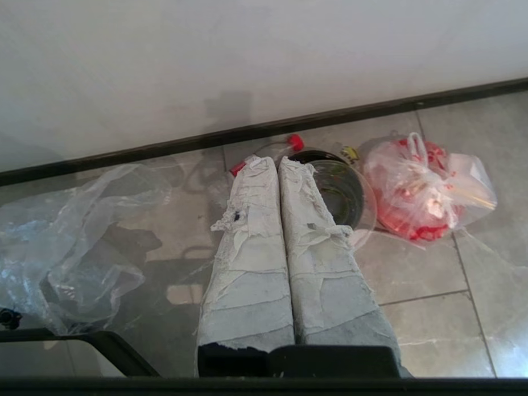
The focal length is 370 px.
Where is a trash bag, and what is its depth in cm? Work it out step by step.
Location: (431, 183)
Edge pixels: (377, 206), (479, 159)
Span in the image = sqrt((479 - 377)^2 + (206 - 159)^2) = 112 px
Actual span: about 19.0 cm
Distance from the camera = focal length * actual span / span in the image = 370 * 19.0 / 112 = 62.8 cm
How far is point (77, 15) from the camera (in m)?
0.39
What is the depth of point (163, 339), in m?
0.68
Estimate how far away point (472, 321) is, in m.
0.65
